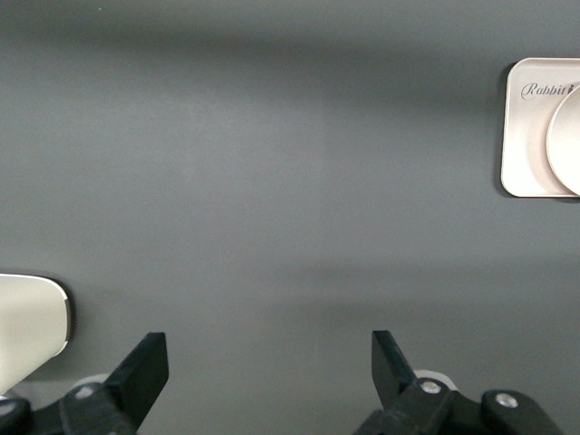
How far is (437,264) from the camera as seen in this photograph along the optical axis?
0.597 m

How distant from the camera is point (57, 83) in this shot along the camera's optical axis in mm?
541

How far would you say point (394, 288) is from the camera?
0.598 meters

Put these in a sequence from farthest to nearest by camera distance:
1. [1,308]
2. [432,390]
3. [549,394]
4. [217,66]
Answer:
[549,394]
[217,66]
[1,308]
[432,390]

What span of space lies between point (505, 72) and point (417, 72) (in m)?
0.147

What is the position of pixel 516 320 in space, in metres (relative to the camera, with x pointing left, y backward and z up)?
(-0.393, -0.613, -0.174)

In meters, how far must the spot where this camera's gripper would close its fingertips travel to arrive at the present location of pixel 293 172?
0.430

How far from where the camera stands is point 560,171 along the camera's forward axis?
58.2cm

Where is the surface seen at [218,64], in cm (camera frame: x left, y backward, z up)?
(11.6, -54.8, 24.5)

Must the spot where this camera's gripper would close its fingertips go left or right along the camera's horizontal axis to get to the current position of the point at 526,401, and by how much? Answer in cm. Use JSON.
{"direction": "right", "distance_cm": 7.5}

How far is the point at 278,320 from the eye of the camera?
0.595 meters

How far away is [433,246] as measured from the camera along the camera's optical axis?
1.946ft

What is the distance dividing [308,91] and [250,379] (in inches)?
19.32

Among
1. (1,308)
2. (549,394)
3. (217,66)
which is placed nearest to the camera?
(1,308)

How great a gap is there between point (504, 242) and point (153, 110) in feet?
2.038

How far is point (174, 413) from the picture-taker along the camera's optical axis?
1.986ft

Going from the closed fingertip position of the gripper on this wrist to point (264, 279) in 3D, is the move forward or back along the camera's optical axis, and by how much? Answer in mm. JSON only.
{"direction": "forward", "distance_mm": 422}

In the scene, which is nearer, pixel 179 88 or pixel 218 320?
pixel 179 88

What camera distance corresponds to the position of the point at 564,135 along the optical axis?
57.8 cm

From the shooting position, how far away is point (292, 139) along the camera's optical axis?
0.564 metres

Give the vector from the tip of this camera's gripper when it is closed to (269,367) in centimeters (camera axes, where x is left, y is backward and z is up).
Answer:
(3.0, -43.9, -19.0)

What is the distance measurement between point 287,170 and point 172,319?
314 mm

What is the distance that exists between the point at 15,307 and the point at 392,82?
2.100 ft

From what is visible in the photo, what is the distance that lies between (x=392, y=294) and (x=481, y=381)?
9.14 inches

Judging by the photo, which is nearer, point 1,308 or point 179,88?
point 1,308

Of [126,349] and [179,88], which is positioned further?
[126,349]

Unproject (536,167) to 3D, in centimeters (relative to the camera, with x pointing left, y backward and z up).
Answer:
(-40.9, -58.4, 9.1)
